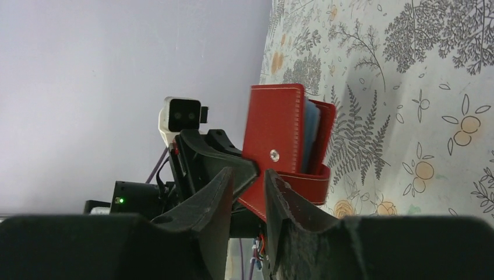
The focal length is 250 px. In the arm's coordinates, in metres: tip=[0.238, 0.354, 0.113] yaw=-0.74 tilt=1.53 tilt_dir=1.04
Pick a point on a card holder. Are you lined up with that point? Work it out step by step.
Card holder: pixel (273, 138)
Where the gripper would land if it went straight down: (403, 185)
Gap right in the image: about -0.018 m
Gap up in the image: about 0.036 m
Image right, in the arm's axes = (cos(yaw), sin(yaw)) = (cos(-0.74), sin(-0.74)) = (0.738, -0.674)
Image up, in the arm's axes = (-sin(yaw), cos(yaw)) = (0.674, 0.738)
Move = gap right * image right + gap up * image up = -0.018 * (0.738, -0.674) + 0.036 * (0.674, 0.738) = (0.011, 0.039) m
New position = tip + move = (0.238, 0.354) + (0.011, 0.039) = (0.249, 0.393) m
Length of the move = sqrt(0.011^2 + 0.039^2) = 0.041 m
Lined up (within 0.02 m)? 0.041 >= 0.02, so no
